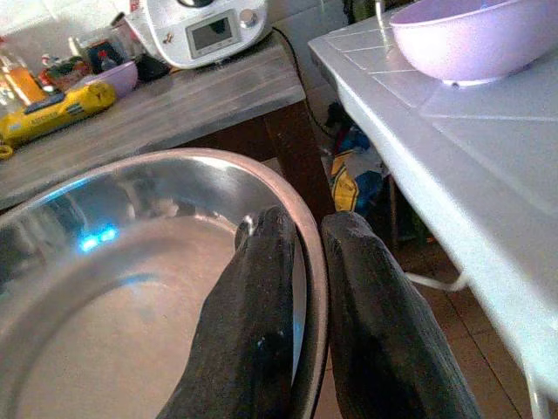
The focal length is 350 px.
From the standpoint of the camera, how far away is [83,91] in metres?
0.79

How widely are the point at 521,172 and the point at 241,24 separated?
28.58 inches

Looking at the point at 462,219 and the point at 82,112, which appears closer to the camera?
the point at 462,219

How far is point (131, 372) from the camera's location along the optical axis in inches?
5.18

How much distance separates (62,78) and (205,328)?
1117 millimetres

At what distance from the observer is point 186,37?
790 millimetres

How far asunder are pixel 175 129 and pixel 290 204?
0.41m

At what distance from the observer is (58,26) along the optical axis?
101.5 cm

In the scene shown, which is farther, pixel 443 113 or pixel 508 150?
pixel 443 113

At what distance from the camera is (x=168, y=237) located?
0.571ft

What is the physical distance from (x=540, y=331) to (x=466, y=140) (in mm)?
125

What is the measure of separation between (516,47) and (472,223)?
5.63 inches

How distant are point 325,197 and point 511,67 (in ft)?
1.14

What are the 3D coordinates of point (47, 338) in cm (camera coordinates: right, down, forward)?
(-10.7, 6.1, 16.3)

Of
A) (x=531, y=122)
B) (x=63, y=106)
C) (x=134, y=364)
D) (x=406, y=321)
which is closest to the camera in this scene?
(x=406, y=321)

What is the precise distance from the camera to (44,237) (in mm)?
184

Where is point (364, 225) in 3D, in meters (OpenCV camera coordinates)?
(0.021, 0.005, 0.089)

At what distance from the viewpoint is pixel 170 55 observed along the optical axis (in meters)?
0.80

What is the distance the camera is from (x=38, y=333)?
16.5 centimetres

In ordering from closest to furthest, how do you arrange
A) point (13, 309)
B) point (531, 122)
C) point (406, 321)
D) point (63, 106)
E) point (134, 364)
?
point (406, 321) < point (134, 364) < point (13, 309) < point (531, 122) < point (63, 106)

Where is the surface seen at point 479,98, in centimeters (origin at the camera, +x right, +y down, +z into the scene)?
(14.1, -7.6, 25.0)

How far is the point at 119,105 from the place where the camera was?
2.682ft

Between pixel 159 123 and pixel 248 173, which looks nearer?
pixel 248 173
